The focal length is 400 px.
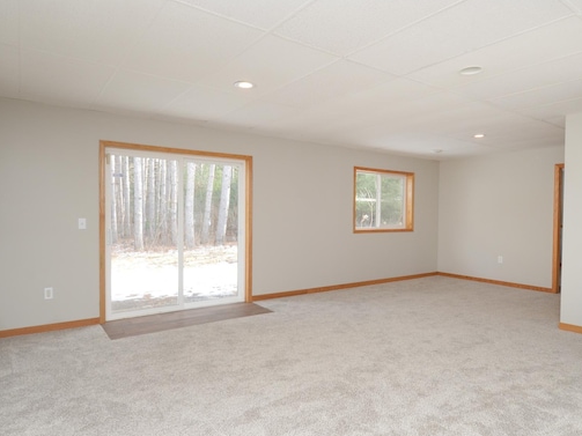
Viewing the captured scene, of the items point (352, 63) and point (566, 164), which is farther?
point (566, 164)

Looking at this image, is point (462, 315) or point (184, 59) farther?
point (462, 315)

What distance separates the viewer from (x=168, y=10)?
2.12 metres

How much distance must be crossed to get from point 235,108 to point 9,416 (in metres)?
3.01

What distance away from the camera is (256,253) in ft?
17.8

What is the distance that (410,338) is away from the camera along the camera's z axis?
12.5 ft

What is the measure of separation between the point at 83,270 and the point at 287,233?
102 inches

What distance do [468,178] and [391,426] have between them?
5902 millimetres

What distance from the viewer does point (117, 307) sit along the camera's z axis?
4615 mm

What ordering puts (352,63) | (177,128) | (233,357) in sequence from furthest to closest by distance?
(177,128), (233,357), (352,63)

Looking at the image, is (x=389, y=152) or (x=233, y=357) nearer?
(x=233, y=357)

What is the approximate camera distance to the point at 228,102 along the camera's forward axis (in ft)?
12.6

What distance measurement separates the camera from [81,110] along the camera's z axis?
13.9 feet

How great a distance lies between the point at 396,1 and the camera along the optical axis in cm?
197

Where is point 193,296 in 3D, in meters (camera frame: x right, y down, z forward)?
(-1.23, 1.00, 5.14)

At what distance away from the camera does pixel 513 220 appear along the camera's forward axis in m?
6.51

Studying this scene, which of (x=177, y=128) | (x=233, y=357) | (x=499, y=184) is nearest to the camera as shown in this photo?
(x=233, y=357)

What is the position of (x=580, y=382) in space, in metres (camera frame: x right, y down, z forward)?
(2.07, 1.17, 2.83)

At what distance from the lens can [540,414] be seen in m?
2.36

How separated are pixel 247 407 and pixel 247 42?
225cm

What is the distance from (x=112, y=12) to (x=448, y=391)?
9.99 ft

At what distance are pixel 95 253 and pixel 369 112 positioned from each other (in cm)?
326

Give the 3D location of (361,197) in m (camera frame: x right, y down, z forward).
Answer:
(1.20, -0.35, 6.80)
